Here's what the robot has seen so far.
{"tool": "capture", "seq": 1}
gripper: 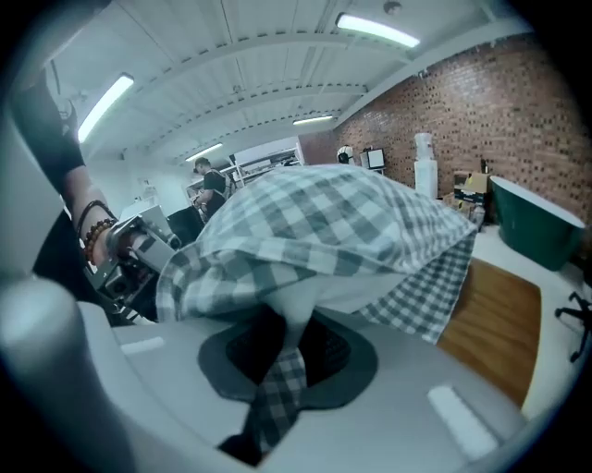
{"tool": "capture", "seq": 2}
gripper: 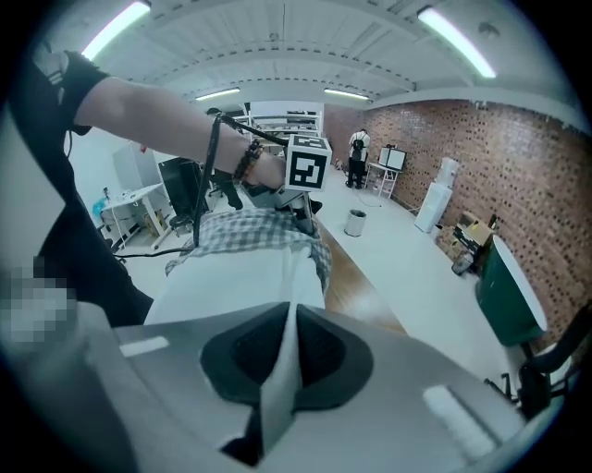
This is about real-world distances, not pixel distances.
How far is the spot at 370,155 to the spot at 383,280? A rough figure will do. Roughly 4.4 m.
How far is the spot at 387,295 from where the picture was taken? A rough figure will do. 1.1 m from the camera.
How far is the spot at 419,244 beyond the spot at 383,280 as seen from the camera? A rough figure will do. About 0.5 m.
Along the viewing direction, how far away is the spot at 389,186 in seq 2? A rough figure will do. 3.2 m from the camera.
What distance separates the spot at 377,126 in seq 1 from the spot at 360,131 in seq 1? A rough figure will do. roughly 0.7 m
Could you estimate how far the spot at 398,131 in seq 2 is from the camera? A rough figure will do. 2.7 m, roughly.
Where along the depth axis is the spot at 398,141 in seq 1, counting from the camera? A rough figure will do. Depth: 2.3 m.
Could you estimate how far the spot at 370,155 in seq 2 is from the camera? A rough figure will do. The depth is 4.0 m.
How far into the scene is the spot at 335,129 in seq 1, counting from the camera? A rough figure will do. About 4.3 m.
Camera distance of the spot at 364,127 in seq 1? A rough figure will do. The camera is 3.1 m from the spot at 364,127 in seq 1.
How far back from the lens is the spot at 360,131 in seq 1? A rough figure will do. I'd estimate 3.3 m.
